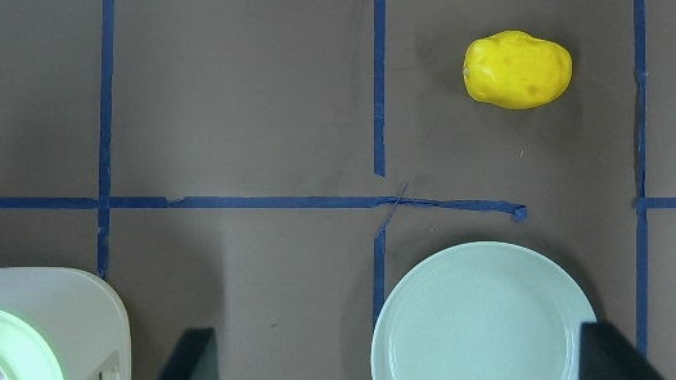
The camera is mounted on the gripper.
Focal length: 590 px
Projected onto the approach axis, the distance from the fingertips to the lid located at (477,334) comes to 35.1 centimetres.
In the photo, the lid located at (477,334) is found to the right of the gripper.
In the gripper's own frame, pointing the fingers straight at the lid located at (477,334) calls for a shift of 9.9 centimetres right and 16.2 centimetres down.
